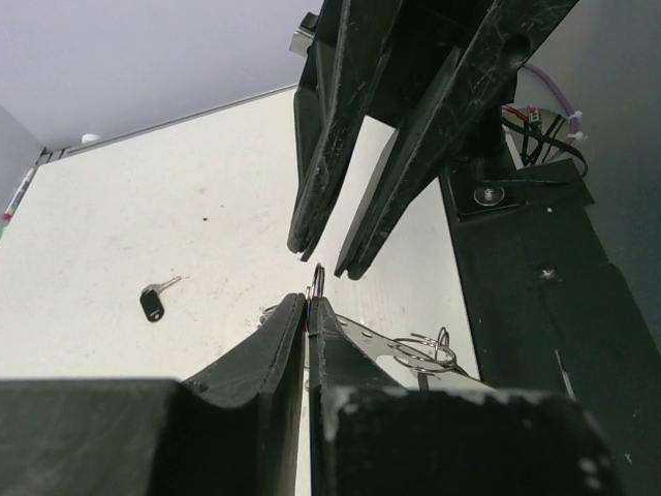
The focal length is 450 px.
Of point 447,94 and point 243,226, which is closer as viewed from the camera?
point 447,94

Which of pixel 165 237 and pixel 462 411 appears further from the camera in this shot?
pixel 165 237

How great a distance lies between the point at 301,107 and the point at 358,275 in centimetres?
7.4

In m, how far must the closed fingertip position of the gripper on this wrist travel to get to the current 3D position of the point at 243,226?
0.430

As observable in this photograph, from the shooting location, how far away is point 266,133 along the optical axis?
2.179 feet

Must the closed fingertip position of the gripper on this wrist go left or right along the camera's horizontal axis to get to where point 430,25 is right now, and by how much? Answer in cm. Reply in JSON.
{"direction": "right", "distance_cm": 4.0}

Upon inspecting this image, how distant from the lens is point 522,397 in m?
0.033

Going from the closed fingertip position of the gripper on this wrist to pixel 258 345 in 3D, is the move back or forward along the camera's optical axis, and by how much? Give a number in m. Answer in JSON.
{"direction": "back", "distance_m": 0.051}

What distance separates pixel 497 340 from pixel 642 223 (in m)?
0.174

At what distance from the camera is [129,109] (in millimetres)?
827

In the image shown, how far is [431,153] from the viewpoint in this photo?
133mm

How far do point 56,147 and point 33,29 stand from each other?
0.250 meters

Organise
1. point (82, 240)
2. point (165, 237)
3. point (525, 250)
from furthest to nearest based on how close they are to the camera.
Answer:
point (82, 240) > point (165, 237) > point (525, 250)

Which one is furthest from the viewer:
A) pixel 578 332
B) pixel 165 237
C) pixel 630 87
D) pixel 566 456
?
pixel 165 237

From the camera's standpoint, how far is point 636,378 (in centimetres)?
33.6

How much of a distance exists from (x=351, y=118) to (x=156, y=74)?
2.506ft

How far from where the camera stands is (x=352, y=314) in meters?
0.443

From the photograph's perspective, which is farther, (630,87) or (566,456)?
(630,87)

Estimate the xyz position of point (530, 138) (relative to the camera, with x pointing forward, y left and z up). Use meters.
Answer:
(0.508, -0.226, 0.123)

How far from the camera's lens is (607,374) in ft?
1.125

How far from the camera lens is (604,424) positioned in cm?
32.5

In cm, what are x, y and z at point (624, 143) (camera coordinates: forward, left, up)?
(46.3, -30.4, 10.8)

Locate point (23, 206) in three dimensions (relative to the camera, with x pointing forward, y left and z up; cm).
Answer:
(76.6, 53.6, 7.3)

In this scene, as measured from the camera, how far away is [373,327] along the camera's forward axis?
42.9cm

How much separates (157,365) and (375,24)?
45.0 centimetres

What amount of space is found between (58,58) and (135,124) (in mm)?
161

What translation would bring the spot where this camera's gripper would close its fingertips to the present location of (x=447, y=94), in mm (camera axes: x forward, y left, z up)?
(-20, -41, 63)
